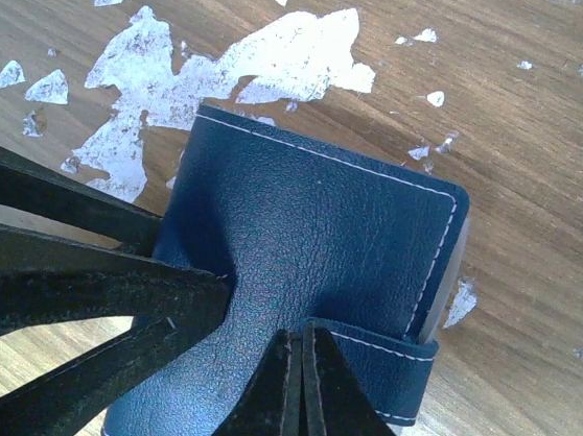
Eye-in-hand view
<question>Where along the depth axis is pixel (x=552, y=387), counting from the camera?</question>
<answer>11.0 cm.</answer>
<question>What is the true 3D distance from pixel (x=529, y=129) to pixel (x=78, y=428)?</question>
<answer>13.1 cm.</answer>
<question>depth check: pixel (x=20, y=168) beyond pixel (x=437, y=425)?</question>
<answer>No.</answer>
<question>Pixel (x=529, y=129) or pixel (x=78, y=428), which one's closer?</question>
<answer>Pixel (x=78, y=428).</answer>
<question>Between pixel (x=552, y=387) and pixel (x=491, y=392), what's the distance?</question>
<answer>1.6 cm.</answer>
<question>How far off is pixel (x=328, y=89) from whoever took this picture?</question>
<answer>12.0 cm.</answer>
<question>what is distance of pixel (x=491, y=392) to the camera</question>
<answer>11.4 cm.</answer>
